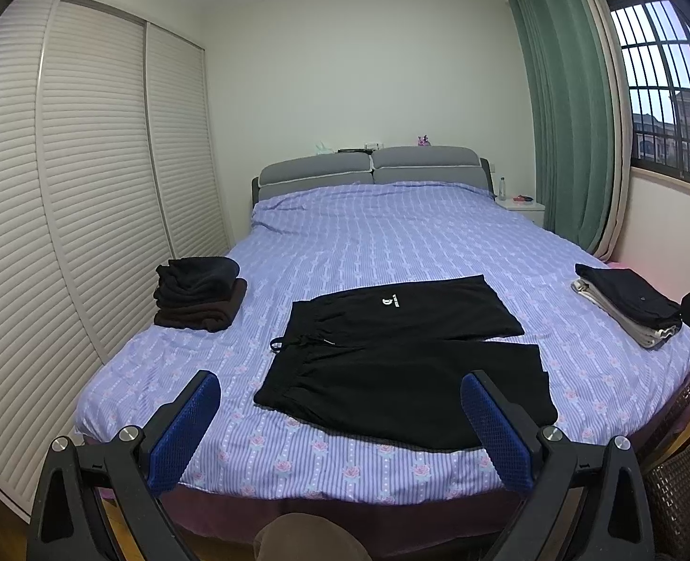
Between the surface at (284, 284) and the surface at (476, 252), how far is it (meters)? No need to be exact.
0.68 meters
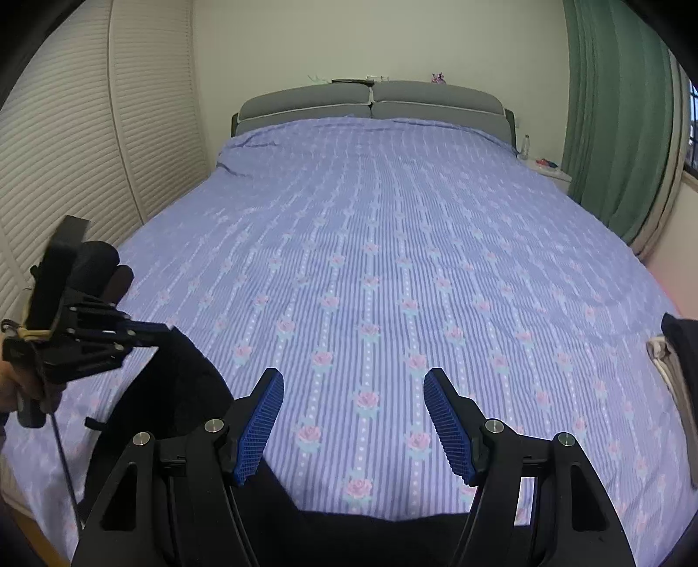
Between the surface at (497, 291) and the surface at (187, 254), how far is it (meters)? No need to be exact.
0.58 meters
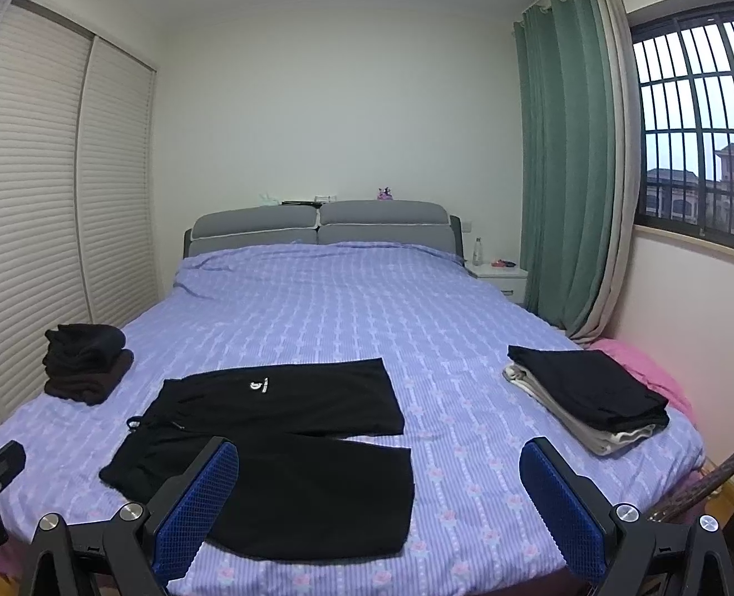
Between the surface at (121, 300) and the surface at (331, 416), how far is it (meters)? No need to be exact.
2.10 meters
